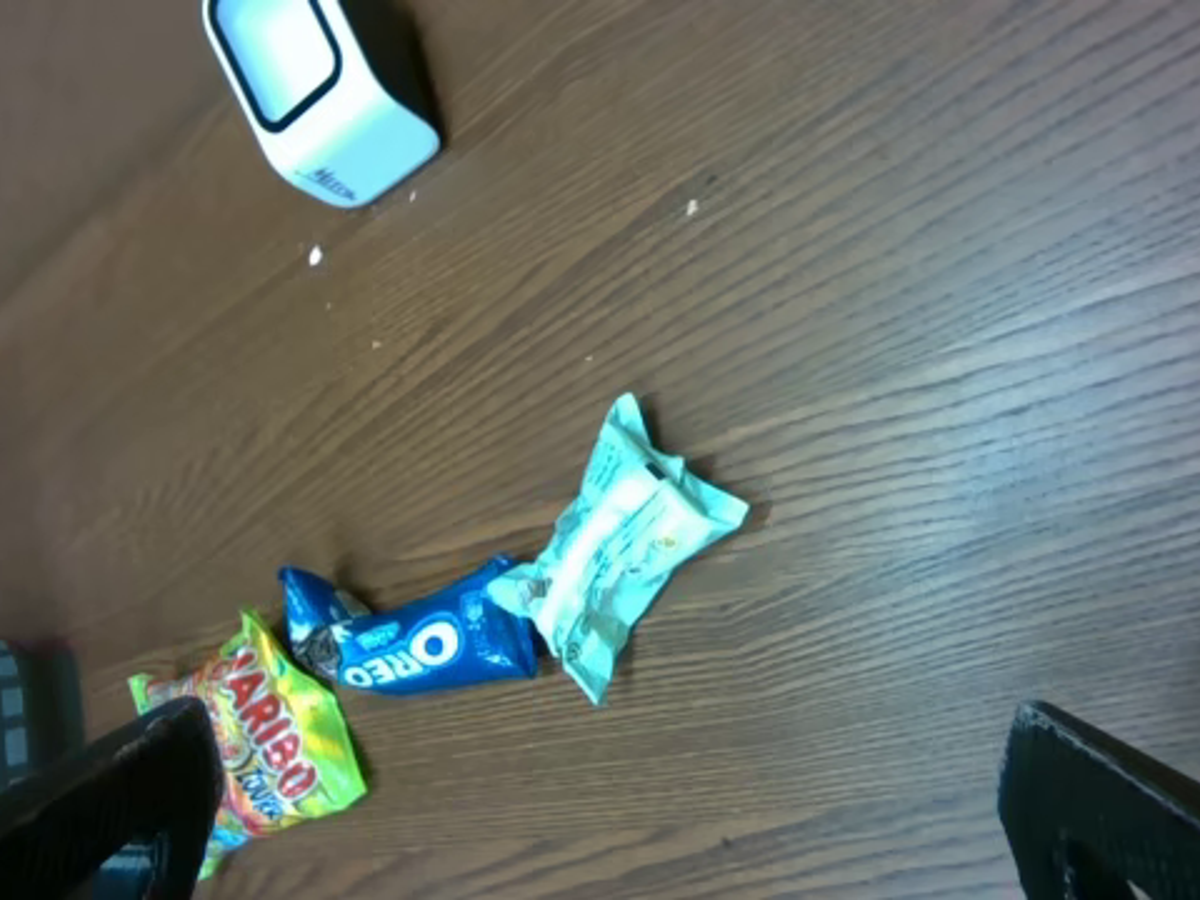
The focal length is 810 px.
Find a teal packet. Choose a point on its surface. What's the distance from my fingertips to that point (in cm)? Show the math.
Where the fingertips would meet: pixel (603, 744), depth: about 9.5 cm
Teal packet: pixel (648, 513), depth: about 34.1 cm
Ahead = object depth - fingertip depth = 34.1 - 9.5 = 24.6 cm
Right of the fingertips: about 1.9 cm
Down from the fingertips: about -0.7 cm
Straight-line distance = sqrt(ahead^2 + right^2 + down^2) = sqrt(24.6^2 + 1.9^2 + (-0.7)^2) = 24.7 cm
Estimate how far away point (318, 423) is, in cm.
51.6
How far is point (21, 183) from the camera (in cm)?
64.8
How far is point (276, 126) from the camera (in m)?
0.446
